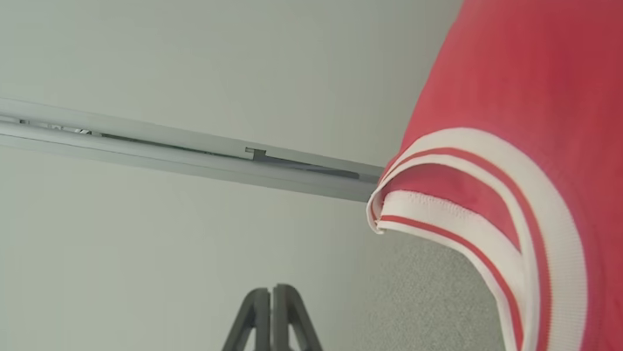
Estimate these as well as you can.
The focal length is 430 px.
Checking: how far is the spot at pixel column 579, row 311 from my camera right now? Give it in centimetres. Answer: 14.7 centimetres.
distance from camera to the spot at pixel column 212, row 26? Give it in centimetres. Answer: 66.4 centimetres.
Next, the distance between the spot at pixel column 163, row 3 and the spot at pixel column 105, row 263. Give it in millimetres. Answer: 471 millimetres.
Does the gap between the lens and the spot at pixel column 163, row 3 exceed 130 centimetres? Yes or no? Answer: No.
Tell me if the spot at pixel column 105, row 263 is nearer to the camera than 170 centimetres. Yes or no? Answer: Yes.
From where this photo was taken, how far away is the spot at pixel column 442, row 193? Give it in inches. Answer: 8.9 inches.
